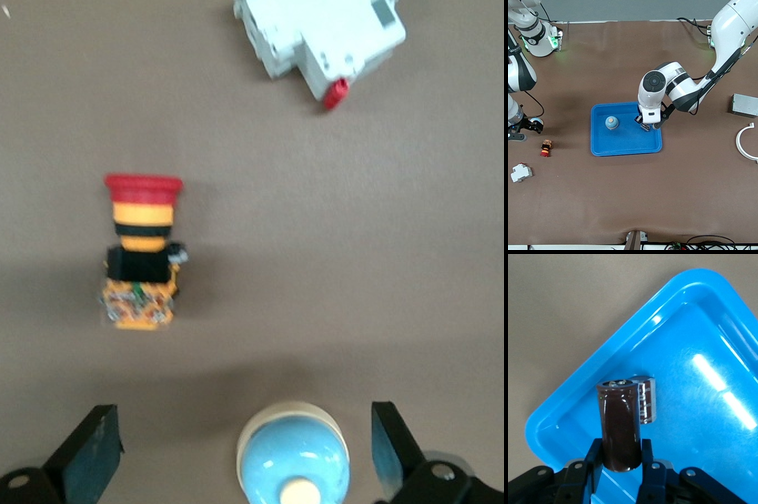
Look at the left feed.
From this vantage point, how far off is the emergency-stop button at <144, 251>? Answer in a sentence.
It's about 21.2 cm away.
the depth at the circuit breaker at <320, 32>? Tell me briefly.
20.0 cm, roughly.
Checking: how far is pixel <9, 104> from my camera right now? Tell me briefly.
About 23.3 cm from the camera.
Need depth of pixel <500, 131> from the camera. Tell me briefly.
Around 23.7 cm.
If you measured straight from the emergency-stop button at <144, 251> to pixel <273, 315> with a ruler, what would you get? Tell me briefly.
Estimated: 8.0 cm.
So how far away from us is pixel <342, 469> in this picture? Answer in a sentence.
I'd estimate 22.0 cm.
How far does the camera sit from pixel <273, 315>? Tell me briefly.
Looks like 24.3 cm.
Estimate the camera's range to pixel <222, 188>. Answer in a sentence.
It's about 23.8 cm away.
